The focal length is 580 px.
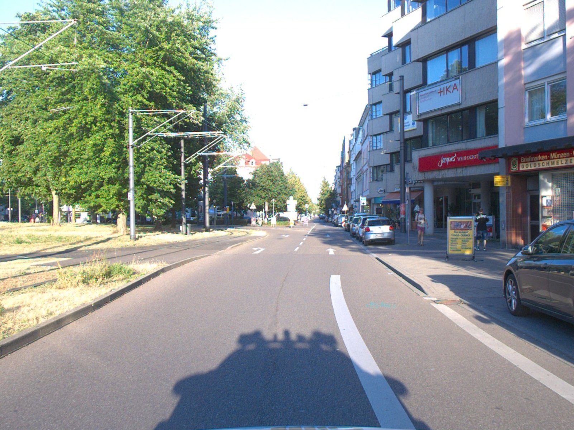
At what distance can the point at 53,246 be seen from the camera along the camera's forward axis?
92.1 ft

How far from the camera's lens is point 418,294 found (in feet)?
37.9

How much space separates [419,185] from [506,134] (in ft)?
76.6

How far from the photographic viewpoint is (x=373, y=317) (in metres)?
9.00

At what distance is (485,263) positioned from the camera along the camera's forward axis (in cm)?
1810

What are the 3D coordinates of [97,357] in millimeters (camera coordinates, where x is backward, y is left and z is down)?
(-6344, 2075, 1484)

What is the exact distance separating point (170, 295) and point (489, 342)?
6271 mm

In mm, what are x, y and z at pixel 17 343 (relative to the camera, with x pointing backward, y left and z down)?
(-6388, 2966, 1352)

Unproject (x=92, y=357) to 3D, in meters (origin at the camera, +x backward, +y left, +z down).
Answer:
(-6.35, 2.13, 1.49)

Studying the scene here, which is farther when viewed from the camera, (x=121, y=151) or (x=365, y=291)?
(x=121, y=151)

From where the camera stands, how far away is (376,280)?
14.0m

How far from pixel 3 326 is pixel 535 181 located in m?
21.6

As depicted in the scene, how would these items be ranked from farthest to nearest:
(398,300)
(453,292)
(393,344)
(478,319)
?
(453,292) → (398,300) → (478,319) → (393,344)

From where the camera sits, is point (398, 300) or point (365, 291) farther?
point (365, 291)

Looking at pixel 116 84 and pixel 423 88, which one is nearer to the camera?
pixel 116 84

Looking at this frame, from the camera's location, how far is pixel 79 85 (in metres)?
32.3

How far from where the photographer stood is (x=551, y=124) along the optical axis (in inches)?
852

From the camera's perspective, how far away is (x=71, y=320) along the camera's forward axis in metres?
7.98

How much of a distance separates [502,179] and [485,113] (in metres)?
11.7

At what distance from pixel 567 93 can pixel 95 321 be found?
18.8 m

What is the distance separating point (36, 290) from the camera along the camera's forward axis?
11.9 metres

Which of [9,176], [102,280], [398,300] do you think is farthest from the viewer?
[9,176]

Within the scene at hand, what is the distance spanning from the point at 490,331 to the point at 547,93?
664 inches
